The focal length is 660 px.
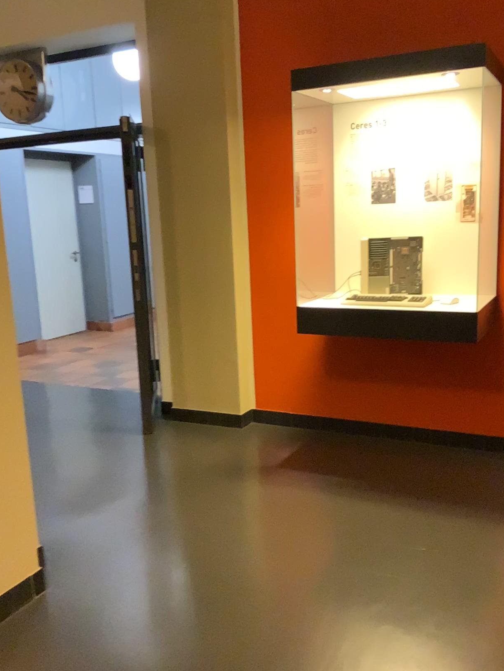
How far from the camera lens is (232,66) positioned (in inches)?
156

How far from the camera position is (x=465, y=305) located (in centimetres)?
323

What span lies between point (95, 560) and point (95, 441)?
1.48 meters

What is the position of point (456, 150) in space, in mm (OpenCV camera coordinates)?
(1088, -989, 3511)

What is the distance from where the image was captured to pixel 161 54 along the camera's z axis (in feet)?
13.6

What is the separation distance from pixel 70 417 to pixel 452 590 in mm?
3040

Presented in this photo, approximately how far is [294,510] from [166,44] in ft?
9.53

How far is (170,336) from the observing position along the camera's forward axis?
4.53 metres

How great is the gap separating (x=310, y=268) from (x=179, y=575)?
2.13 m

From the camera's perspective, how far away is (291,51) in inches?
152

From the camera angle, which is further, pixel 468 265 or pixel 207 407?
pixel 207 407

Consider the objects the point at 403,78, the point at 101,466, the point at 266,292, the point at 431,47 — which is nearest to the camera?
the point at 403,78

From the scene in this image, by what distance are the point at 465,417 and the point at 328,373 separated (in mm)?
856

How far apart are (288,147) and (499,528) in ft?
7.94

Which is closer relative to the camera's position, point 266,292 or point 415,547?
point 415,547

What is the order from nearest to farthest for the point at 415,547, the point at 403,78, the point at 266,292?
1. the point at 415,547
2. the point at 403,78
3. the point at 266,292

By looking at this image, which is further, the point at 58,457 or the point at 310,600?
the point at 58,457

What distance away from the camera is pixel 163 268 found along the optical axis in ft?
14.5

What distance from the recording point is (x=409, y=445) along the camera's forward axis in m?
3.86

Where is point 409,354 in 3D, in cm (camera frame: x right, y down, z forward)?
(93, 12, 390)

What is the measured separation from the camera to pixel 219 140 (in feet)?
13.2

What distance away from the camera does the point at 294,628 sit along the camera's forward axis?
2252mm

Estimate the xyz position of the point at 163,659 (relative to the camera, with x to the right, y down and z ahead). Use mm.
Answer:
(-280, 1032, 2130)
